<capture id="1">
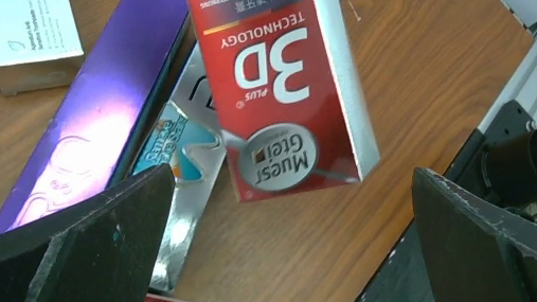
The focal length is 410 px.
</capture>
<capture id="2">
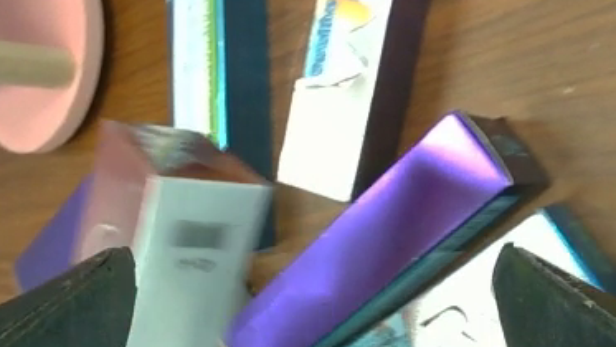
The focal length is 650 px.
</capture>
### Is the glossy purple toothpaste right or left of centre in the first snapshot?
left

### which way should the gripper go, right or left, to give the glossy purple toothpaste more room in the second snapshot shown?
left

